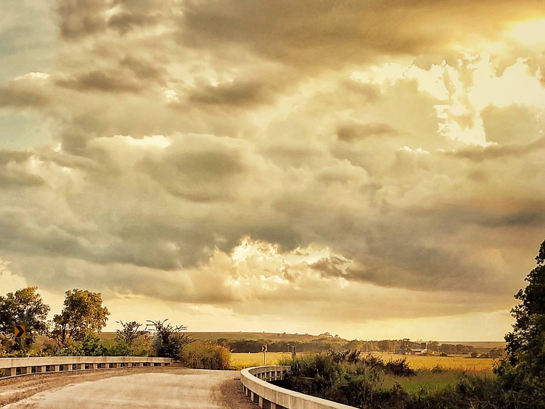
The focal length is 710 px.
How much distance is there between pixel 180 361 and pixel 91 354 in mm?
11728

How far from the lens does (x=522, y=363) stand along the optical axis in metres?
24.4

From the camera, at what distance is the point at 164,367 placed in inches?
1946

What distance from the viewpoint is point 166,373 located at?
34.8 meters

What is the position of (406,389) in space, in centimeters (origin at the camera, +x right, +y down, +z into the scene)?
(514, 724, 2769)

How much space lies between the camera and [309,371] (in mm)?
31565

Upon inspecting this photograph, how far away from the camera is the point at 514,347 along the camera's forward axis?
33.2m

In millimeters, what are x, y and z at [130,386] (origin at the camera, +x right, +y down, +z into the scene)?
(-4620, 5910, 22105)

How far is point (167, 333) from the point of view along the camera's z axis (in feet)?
197

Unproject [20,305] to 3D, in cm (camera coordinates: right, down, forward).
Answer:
(-2316, 919, 6222)

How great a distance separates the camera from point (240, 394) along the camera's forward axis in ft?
74.8

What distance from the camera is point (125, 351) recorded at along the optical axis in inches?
2059

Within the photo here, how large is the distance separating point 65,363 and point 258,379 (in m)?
16.0

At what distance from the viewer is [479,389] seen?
24.8 meters

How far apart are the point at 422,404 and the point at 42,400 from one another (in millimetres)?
11691
